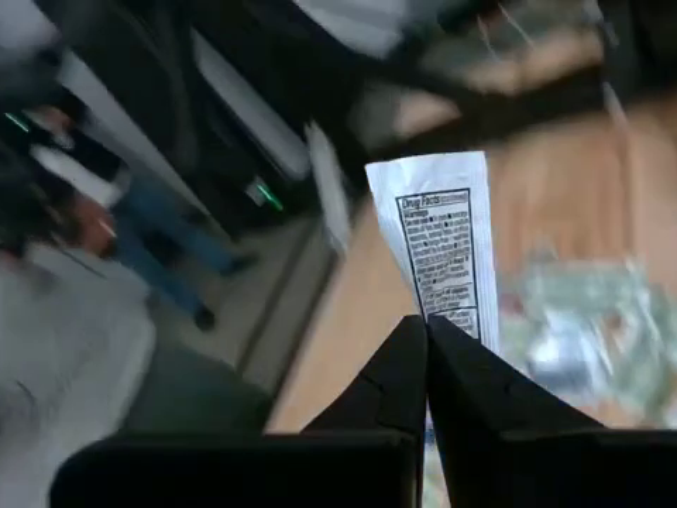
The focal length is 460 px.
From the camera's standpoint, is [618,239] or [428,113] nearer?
[618,239]

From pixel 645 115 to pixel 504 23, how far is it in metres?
0.41

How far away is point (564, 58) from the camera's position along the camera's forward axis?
50.3 cm

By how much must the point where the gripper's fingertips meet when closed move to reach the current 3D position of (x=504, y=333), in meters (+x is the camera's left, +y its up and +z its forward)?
(-0.100, -0.040, 0.216)

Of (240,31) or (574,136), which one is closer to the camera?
(574,136)

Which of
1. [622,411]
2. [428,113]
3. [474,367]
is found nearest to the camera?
[474,367]

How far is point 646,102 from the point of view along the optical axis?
0.38 meters

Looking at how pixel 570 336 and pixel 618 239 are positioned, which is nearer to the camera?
pixel 570 336

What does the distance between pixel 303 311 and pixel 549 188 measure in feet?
0.96

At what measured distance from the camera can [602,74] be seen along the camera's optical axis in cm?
41.5

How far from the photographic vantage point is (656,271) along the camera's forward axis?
0.919 feet

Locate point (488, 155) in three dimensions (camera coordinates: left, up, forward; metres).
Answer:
(-0.165, 0.107, 0.485)

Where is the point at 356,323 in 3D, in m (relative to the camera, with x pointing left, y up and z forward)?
(-0.019, -0.069, 0.450)

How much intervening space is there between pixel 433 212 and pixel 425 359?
1.59 inches

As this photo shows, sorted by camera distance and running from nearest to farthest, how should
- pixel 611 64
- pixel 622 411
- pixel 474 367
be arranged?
1. pixel 474 367
2. pixel 622 411
3. pixel 611 64

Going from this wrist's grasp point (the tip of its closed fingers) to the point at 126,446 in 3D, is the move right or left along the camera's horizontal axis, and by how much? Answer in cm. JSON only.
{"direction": "left", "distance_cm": 3.8}

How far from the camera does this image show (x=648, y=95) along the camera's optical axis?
0.38 metres

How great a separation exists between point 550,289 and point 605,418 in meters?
0.10

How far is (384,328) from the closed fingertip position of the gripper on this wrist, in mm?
319

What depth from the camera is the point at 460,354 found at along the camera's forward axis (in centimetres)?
8.0

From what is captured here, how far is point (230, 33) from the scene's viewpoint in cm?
49.8

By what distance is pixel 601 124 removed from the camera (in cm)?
40.0

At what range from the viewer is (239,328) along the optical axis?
2565mm

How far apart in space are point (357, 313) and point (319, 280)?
0.339 feet

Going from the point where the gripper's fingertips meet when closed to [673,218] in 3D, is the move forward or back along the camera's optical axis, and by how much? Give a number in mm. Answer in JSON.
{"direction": "forward", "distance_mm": 189}

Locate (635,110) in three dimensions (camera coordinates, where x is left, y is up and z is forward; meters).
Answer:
(-0.268, 0.129, 0.383)

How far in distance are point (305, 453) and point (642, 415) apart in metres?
0.27
